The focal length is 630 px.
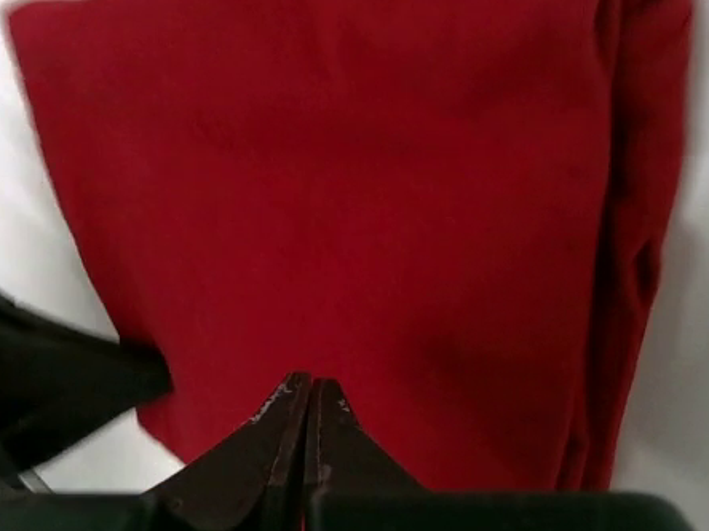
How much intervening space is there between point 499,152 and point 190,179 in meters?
0.129

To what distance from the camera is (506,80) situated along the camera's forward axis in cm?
15.6

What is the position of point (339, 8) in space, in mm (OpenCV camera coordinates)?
(-4, -70, 178)

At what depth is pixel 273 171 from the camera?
218 mm

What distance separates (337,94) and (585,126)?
7.2 centimetres

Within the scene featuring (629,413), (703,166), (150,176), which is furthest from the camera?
(150,176)

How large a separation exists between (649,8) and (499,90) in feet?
0.117

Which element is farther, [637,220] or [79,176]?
[79,176]

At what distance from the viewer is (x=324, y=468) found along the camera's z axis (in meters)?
0.087

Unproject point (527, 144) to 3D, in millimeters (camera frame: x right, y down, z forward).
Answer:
(43, -30, 159)

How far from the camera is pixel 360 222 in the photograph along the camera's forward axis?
0.655ft

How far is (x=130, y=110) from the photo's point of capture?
0.819 feet

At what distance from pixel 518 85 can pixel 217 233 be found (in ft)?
0.439

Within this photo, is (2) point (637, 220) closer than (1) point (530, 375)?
Yes

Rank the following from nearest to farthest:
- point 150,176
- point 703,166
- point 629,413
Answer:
point 703,166 → point 629,413 → point 150,176

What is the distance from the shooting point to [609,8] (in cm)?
13.8

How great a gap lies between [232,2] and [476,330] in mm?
128

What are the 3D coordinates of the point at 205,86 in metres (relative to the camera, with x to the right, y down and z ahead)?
(-0.052, -0.062, 0.221)

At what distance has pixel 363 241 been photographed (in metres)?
0.201

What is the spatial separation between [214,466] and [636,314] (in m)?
0.115

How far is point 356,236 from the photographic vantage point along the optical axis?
0.664 feet

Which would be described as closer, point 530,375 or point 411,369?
point 530,375

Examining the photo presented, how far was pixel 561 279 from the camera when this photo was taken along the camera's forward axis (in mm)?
162
